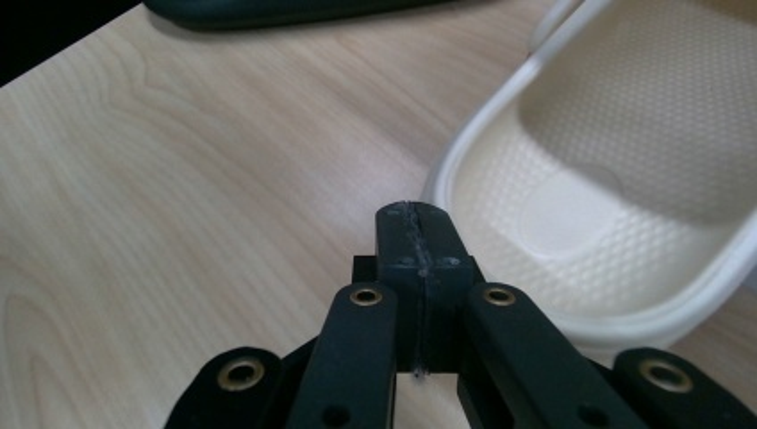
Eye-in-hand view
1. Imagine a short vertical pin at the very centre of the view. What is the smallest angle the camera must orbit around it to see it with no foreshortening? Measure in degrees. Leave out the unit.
60
